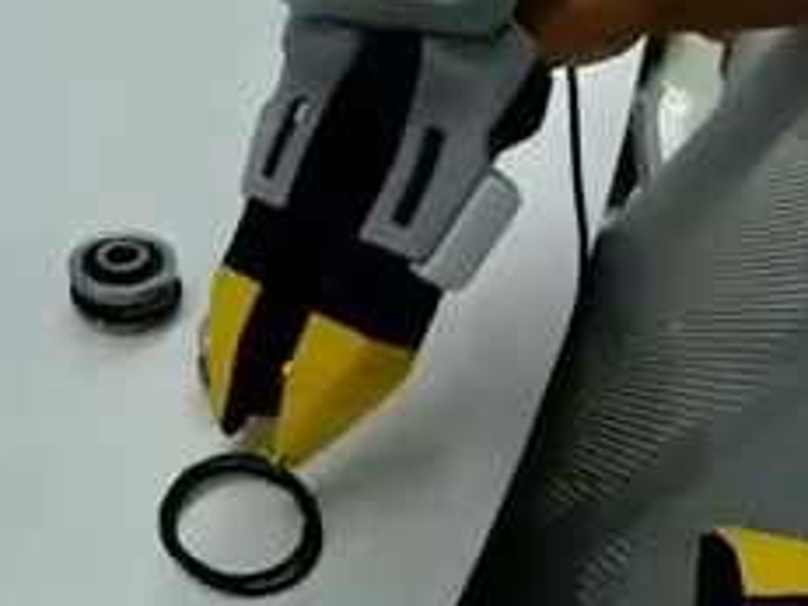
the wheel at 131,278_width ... 4.2 centimeters
